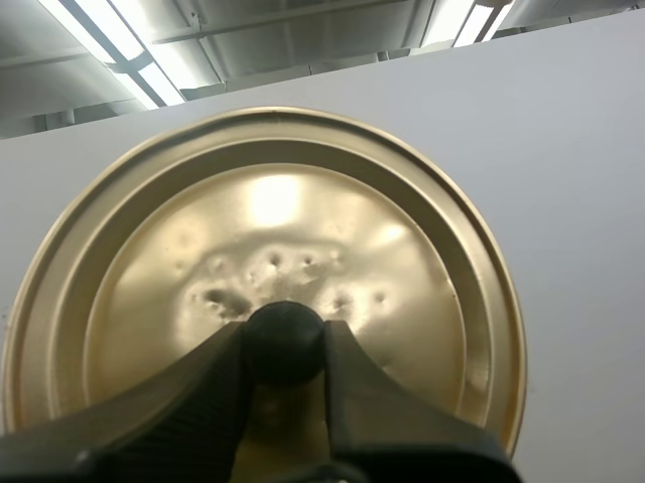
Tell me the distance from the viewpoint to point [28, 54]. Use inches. In this image, the depth of point [28, 54] is roughly 72.4 inches.
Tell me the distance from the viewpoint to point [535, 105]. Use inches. In this image, the depth of point [535, 105] is roughly 16.8 inches.
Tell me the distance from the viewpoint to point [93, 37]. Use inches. In this image, the depth of point [93, 37] is roughly 68.4 inches.
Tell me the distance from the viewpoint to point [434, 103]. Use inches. In this image, the depth of point [434, 103] is roughly 17.0 inches.
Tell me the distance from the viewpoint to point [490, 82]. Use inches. In this image, the depth of point [490, 82] is roughly 17.2 inches.
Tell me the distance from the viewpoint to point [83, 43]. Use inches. In this image, the depth of point [83, 43] is roughly 70.0 inches.
